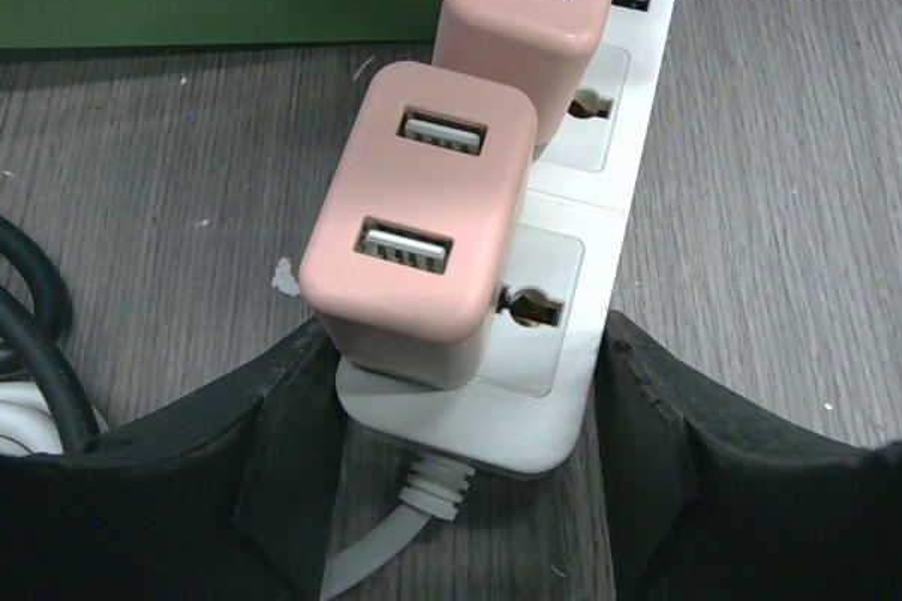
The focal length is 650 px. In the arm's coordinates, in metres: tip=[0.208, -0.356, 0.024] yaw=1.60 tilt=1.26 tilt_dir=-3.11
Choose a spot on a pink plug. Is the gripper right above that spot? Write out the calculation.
Pink plug: at (420, 219)
Spot straight below the gripper: (468, 323)
Gap right in the picture ≈ -0.005 m
Gap up in the picture ≈ -0.005 m (as if seen from straight overhead; perspective puts the point's pixel above the landing spot)
Picture right, in the arm's axes = (cos(yaw), sin(yaw)) = (cos(1.60), sin(1.60)) = (-0.029, 1.000)
Picture up, in the arm's axes = (-sin(yaw), cos(yaw)) = (-1.000, -0.029)
Move = gap right × picture right + gap up × picture up = -0.005 × (-0.029, 1.000) + (-0.005) × (-1.000, -0.029) = (0.005, -0.005) m
Target = tip + move = (0.208, -0.356) + (0.005, -0.005) = (0.213, -0.361) m
Distance to move = √(0.005² + (-0.005)²) = 0.007 m
Lined up (within 0.02 m)? 0.007 < 0.02, so yes
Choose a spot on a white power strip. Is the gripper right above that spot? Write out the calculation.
White power strip: at (564, 333)
Spot straight below the gripper: (468, 323)
Gap right in the picture ≈ 0.018 m
Gap up in the picture ≈ -0.010 m
Picture right, in the arm's axes = (cos(yaw), sin(yaw)) = (cos(1.60), sin(1.60)) = (-0.029, 1.000)
Picture up, in the arm's axes = (-sin(yaw), cos(yaw)) = (-1.000, -0.029)
Move = gap right × picture right + gap up × picture up = 0.018 × (-0.029, 1.000) + (-0.010) × (-1.000, -0.029) = (0.009, 0.018) m
Target = tip + move = (0.208, -0.356) + (0.009, 0.018) = (0.217, -0.338) m
Distance to move = √(0.009² + 0.018²) = 0.02012 m
Lined up (within 0.02 m)? 0.02012 ≥ 0.02, so no
